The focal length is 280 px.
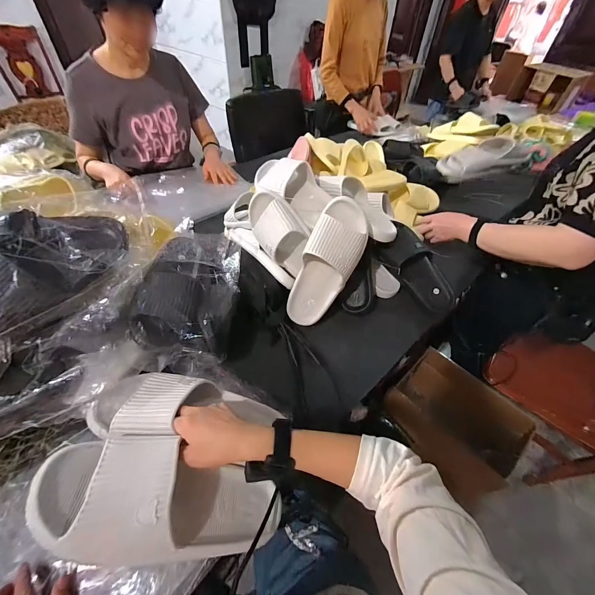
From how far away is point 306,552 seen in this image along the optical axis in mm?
515

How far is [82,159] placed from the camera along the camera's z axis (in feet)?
3.299

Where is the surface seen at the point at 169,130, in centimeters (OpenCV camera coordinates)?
(-47.1, -61.3, 103.7)

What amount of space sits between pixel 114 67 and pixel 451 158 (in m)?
1.090

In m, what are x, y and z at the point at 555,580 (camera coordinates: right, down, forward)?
(0.863, 0.945, 0.945)

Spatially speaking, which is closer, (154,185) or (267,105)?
(154,185)

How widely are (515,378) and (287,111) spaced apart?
1653 millimetres

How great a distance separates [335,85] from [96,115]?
1.103 meters

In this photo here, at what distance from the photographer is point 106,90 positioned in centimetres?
90.1

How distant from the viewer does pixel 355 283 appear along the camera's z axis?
66.4 cm

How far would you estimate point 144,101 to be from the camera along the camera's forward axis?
3.139 ft

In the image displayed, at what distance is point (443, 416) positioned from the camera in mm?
1203

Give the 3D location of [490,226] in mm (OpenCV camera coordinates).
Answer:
(446, -163, 653)

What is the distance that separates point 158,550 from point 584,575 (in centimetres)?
160.9

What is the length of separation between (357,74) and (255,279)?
4.756 ft

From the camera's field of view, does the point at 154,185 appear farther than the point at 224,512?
Yes

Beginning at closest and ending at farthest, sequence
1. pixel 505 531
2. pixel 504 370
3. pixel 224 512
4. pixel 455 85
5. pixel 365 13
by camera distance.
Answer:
pixel 224 512, pixel 504 370, pixel 505 531, pixel 365 13, pixel 455 85

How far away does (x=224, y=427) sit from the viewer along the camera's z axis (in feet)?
1.148

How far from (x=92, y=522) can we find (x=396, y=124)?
6.017ft

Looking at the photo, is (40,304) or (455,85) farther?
(455,85)

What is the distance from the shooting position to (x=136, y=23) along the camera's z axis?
0.801 meters

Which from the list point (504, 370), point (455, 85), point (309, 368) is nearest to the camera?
point (309, 368)

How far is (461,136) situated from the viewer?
3.720ft
